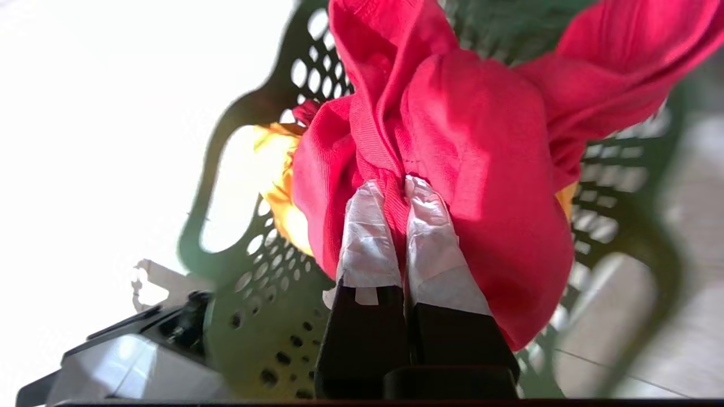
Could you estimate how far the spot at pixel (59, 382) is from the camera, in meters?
About 0.450 meters.
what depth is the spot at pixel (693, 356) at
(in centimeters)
About 52.2 centimeters.
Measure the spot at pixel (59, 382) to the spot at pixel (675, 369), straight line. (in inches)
About 32.7 inches.
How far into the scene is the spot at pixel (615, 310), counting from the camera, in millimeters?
About 537 millimeters.
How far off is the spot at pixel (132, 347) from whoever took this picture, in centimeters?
About 40.1 centimeters.
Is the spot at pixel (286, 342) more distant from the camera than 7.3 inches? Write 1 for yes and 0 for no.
1
